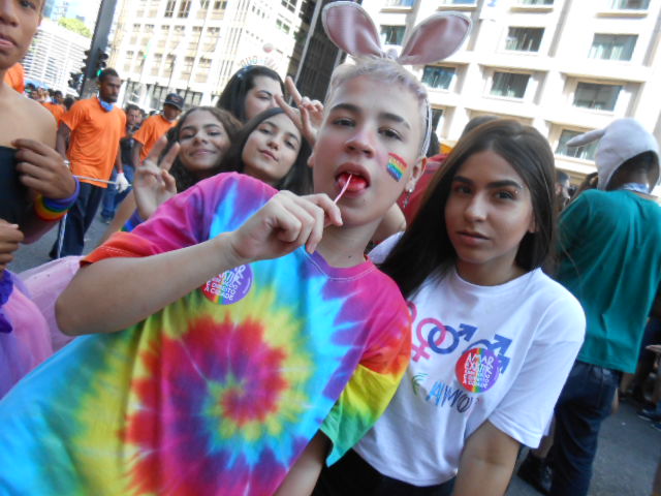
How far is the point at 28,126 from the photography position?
166 cm

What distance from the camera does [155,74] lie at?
58281 millimetres

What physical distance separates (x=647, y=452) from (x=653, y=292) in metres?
2.95

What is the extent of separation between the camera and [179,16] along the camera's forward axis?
58.1 metres

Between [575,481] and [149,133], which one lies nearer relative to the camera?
[575,481]

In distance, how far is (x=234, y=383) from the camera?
1.08m

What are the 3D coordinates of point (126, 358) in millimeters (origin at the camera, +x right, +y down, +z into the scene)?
(-431, 232, 1036)

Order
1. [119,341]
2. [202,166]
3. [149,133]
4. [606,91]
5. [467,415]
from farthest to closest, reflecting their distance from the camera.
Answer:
1. [606,91]
2. [149,133]
3. [202,166]
4. [467,415]
5. [119,341]

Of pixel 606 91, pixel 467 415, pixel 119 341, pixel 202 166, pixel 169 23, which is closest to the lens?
pixel 119 341

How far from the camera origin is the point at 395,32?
3266cm

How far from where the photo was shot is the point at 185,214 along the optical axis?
3.70ft

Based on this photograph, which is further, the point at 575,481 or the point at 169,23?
the point at 169,23

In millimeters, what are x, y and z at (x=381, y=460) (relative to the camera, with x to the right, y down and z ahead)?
(141, 585, 1351)

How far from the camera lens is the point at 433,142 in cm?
299

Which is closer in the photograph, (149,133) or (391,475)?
(391,475)

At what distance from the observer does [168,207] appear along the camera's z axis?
115cm

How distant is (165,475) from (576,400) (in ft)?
7.53

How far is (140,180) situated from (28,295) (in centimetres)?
59

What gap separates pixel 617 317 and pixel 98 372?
2.59 metres

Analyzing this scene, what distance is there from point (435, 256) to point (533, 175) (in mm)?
382

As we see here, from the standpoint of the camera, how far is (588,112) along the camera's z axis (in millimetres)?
24734

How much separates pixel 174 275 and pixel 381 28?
35104 millimetres

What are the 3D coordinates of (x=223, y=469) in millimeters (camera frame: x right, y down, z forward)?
(-233, 483, 1069)
